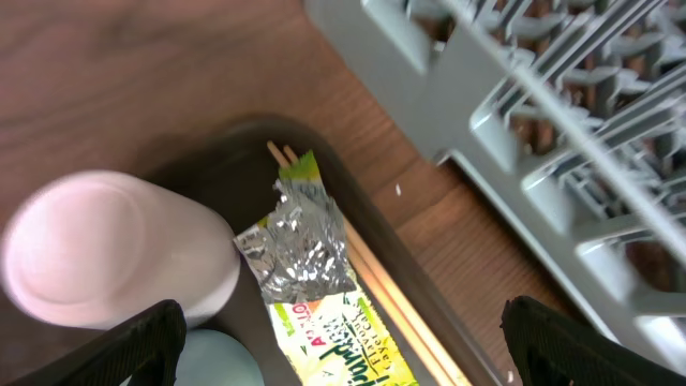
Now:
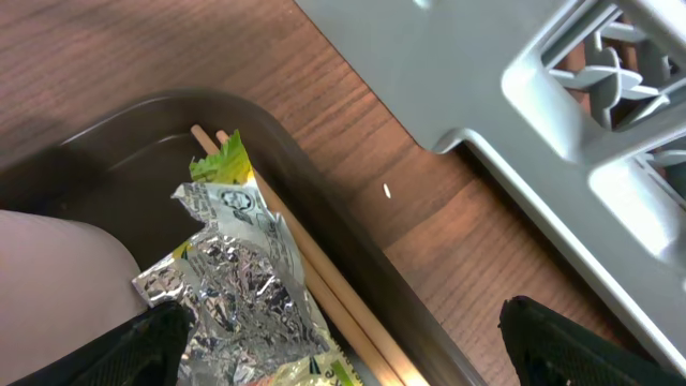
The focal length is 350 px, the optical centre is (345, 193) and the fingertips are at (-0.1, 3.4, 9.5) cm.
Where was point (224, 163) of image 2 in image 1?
[303, 170]
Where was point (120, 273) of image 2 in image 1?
[223, 235]
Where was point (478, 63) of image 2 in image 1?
[456, 110]
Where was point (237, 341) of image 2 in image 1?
[297, 281]
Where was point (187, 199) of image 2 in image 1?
[283, 188]
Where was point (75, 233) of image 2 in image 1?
[202, 209]
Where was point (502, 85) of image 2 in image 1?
[470, 124]
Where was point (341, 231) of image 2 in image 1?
[366, 215]
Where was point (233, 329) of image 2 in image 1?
[295, 274]
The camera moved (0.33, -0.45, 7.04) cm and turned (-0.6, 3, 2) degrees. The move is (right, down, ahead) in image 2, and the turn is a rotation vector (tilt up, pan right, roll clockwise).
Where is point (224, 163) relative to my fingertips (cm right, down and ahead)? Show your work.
Same point in image 1: (303, 170)
Lens distortion: small
Corrected for the turn = (303, 170) rotated by (0.6, -3, -2) degrees = (283, 168)
Parallax in x = 283 - 224 = 59 px
Pixels from centre = 283 - 345 = -62 px
Depth = (focal length · move right - pixels from centre · move ahead) / parallax = (350 · 0.33 - (-62) · 7.04) / 59 = (115.5 - (-436.48)) / 59 = 551.98 / 59 = 9.4 cm
Right of the camera = (x - centre x) · depth / focal length = (224 - 345) · 9.4 / 350 = -3.2 cm
Down from the camera = (y - centre y) · depth / focal length = (163 - 193) · 9.4 / 350 = -0.8 cm
From the fingertips = (right, down, depth) - fingertips = (-3.2, -0.8, 9.4) - (-0.1, 3.4, 9.5) = (-3.1, -4.2, -0.1) cm
Would closing now pinch that exact spot? no
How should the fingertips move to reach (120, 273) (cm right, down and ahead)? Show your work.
Same point in image 1: (223, 235)
Lens distortion: small
Corrected for the turn = (223, 235) rotated by (0.6, -3, -2) degrees = (204, 237)
Parallax in x = 204 - 120 = 84 px
Pixels from centre = 204 - 345 = -141 px
Depth = (focal length · move right - pixels from centre · move ahead) / parallax = (350 · 0.33 - (-141) · 7.04) / 84 = (115.5 - (-992.64)) / 84 = 1108.14 / 84 = 13.2 cm
Right of the camera = (x - centre x) · depth / focal length = (120 - 345) · 13.2 / 350 = -8.5 cm
Down from the camera = (y - centre y) · depth / focal length = (273 - 193) · 13.2 / 350 = 3.0 cm
From the fingertips = (right, down, depth) - fingertips = (-8.5, 3.0, 13.2) - (-0.1, 3.4, 9.5) = (-8.4, -0.4, 3.7) cm
Would closing now pinch that exact spot? no
